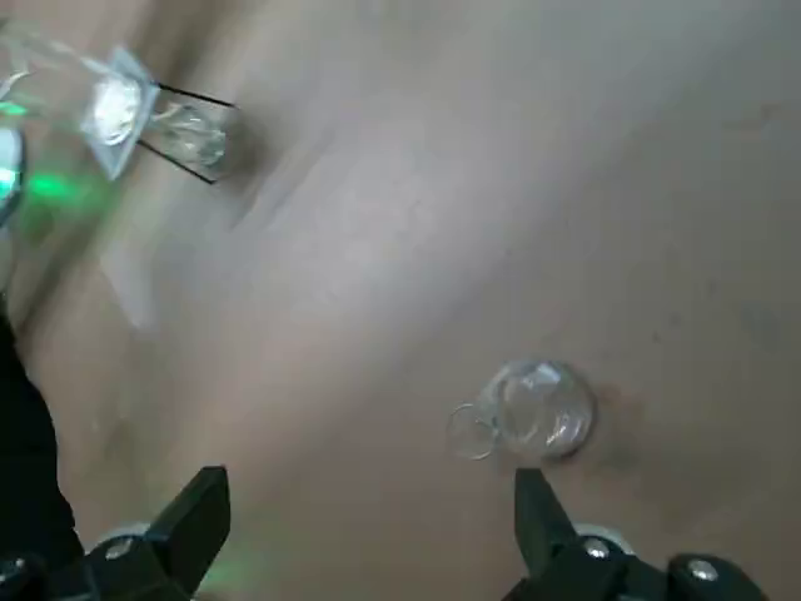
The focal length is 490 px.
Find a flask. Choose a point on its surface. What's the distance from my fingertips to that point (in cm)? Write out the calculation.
Where the fingertips would meet: pixel (375, 472), depth ~ 15.6 cm
Flask: pixel (532, 408), depth ~ 43.1 cm
Ahead = object depth - fingertip depth = 43.1 - 15.6 = 27.5 cm
Right of the fingertips ~ 12.5 cm
Down from the fingertips ~ 4.0 cm
Total distance = sqrt(ahead**2 + right**2 + down**2) = sqrt(27.5**2 + 12.5**2 + 4.0**2) = 30.5 cm
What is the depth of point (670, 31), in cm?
39.6
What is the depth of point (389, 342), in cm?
51.4
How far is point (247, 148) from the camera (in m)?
0.655
